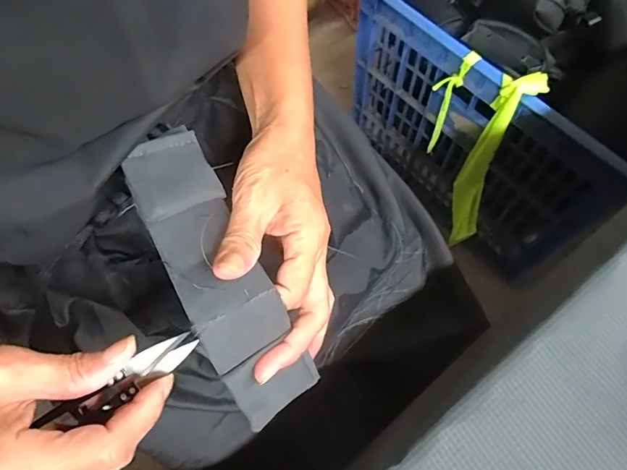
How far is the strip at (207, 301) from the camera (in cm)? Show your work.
Edge pixels: (146, 142), (282, 409)
True size ≈ 16.4 cm
Size in pixels = √((282 - 146)² + (409 - 142)²) = 300 px
Focal length ≈ 440 px
Distance = focal length × true size / size in pixels = 440 × 16.4 / 300 = 24.1 cm
